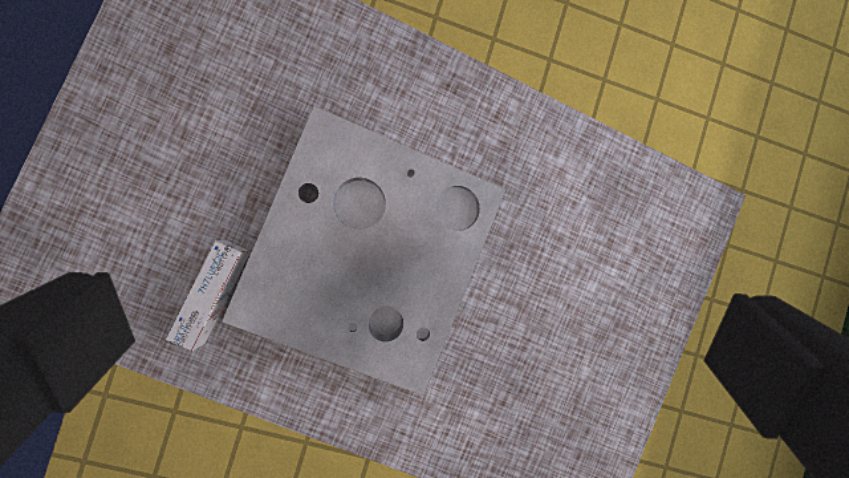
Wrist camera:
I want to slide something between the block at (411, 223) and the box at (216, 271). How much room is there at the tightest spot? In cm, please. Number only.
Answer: 0.7
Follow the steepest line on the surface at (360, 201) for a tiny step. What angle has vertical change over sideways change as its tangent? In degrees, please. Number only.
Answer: 0
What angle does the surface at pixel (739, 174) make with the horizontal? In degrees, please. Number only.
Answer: 0
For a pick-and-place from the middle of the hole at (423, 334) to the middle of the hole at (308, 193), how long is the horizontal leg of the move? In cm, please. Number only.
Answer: 15.4
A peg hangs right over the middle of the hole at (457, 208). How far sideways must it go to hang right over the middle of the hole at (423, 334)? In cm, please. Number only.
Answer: 11.3
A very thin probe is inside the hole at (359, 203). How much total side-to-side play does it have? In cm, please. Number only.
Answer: 4.4
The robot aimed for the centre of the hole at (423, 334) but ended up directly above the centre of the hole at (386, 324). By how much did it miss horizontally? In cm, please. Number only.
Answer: 3.3
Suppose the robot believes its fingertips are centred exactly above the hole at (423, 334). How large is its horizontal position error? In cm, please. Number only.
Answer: 7.7
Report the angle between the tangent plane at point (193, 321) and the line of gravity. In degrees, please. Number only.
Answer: 90
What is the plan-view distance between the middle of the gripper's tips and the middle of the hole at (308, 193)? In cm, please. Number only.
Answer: 8.1
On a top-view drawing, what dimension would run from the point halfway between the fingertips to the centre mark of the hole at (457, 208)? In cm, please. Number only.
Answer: 7.6
